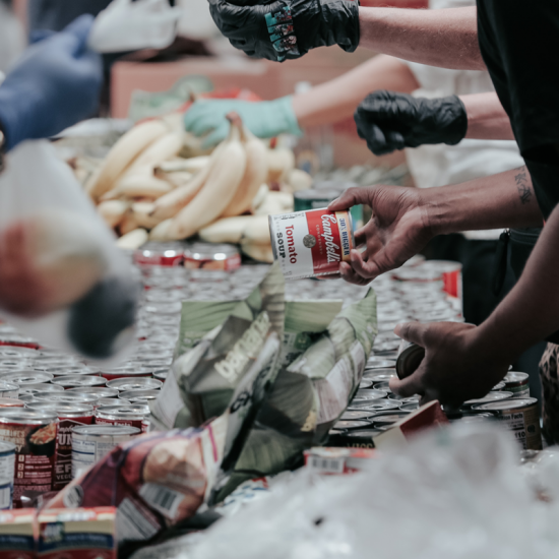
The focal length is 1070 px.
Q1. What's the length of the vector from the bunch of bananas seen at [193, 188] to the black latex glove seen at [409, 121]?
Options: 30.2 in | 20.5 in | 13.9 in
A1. 20.5 in

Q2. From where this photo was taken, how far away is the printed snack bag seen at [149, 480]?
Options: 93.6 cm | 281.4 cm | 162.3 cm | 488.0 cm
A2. 93.6 cm

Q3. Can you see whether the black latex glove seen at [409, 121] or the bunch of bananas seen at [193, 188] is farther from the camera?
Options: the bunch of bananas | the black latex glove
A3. the bunch of bananas

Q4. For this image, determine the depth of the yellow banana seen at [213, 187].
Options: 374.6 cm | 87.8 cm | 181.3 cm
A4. 181.3 cm

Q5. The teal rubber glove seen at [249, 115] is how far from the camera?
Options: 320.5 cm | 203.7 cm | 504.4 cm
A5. 203.7 cm

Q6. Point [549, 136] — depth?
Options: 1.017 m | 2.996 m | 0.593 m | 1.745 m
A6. 1.017 m

